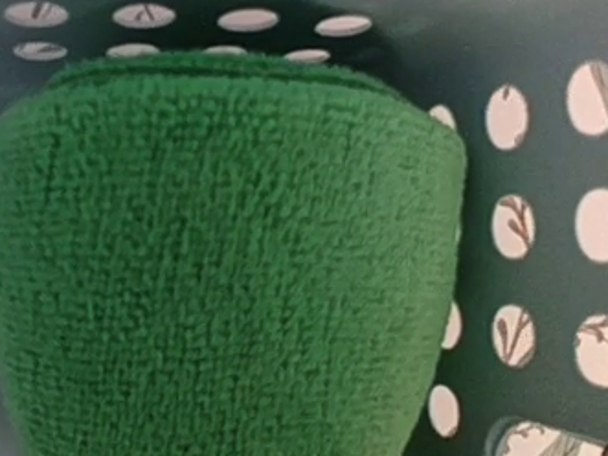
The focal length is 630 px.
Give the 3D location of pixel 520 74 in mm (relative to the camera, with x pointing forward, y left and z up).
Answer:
(77, -29, 19)

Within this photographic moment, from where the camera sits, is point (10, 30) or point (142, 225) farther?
point (10, 30)

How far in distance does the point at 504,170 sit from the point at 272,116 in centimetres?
3.9

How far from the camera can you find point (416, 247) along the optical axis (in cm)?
6.7

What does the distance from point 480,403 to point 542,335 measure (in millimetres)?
16

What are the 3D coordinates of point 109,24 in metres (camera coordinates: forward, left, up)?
(0.080, 0.026, 0.028)

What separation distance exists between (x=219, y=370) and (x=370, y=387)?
16 mm

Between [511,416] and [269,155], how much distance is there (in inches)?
1.99

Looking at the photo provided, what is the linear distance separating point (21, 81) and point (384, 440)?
0.277 ft

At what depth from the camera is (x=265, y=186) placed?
5.7 cm

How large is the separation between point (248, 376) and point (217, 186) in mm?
18

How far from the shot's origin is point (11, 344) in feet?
0.195

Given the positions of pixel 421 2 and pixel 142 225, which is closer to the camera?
pixel 142 225

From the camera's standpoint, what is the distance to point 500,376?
0.270 ft

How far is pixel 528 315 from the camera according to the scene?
7.8 centimetres

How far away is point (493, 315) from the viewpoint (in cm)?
8.4

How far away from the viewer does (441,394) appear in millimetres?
95

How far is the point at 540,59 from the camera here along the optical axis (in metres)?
0.073

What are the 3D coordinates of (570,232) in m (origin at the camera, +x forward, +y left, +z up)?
(0.070, -0.032, -0.001)

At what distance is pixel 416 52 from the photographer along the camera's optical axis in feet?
0.303
